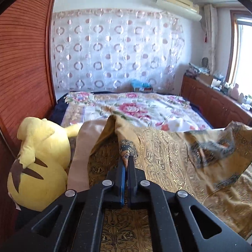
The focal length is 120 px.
* **the gold-brown patterned garment at (168, 147) depth estimate:** 0.290 m
* **3D dist the dotted curtain at (114, 50) to the gold-brown patterned garment at (168, 147):** 1.780 m
* **more remote of the yellow plush toy at (40, 165) and the dotted curtain at (114, 50):** The dotted curtain
* **depth of the flowered bed at (129, 108):** 1.055 m
* **estimated depth of point (153, 58):** 1.701 m
* **camera range to point (180, 48):** 1.613 m
